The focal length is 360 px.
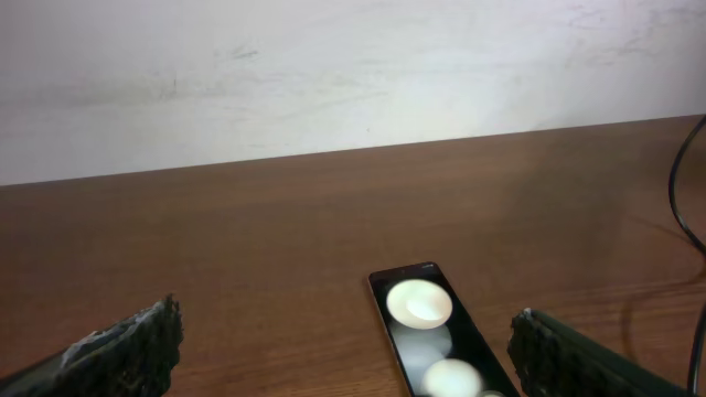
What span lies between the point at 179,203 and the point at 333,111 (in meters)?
0.275

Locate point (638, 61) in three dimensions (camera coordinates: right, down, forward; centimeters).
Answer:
(50.7, -24.7, 63.2)

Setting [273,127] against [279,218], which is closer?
[279,218]

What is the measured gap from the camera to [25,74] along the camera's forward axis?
1.638 ft

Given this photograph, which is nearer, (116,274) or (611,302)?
(611,302)

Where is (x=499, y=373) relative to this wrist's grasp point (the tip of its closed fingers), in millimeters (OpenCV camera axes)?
(104, 90, 158)

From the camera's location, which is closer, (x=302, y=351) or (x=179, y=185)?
(x=302, y=351)

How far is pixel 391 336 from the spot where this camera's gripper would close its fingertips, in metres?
0.207

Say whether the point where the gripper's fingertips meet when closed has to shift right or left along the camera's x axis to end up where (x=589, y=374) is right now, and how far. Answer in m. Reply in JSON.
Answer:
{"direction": "right", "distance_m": 0.047}

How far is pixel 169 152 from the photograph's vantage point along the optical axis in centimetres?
58.4

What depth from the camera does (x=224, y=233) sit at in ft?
1.406

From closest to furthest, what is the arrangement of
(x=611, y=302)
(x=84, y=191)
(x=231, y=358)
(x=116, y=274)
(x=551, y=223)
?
1. (x=231, y=358)
2. (x=611, y=302)
3. (x=116, y=274)
4. (x=551, y=223)
5. (x=84, y=191)

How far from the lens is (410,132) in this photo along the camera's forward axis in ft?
2.076

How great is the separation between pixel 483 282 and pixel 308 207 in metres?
0.235

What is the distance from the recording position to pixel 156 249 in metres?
0.407

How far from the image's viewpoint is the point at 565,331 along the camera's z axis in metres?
0.079

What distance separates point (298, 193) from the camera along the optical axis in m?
0.504

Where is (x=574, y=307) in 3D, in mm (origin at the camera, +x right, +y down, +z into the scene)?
(191, 93, 308)

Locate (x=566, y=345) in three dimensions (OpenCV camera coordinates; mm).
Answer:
(46, 32, 77)

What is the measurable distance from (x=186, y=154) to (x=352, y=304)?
0.420 metres

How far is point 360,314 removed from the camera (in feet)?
1.022

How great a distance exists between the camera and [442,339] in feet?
0.914

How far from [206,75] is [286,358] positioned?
1.437ft

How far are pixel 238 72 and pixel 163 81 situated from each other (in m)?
0.111

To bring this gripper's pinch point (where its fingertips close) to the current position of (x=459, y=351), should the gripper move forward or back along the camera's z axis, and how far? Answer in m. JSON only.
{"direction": "forward", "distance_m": 0.174}

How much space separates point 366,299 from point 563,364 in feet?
0.843

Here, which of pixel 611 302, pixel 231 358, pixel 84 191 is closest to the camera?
pixel 231 358
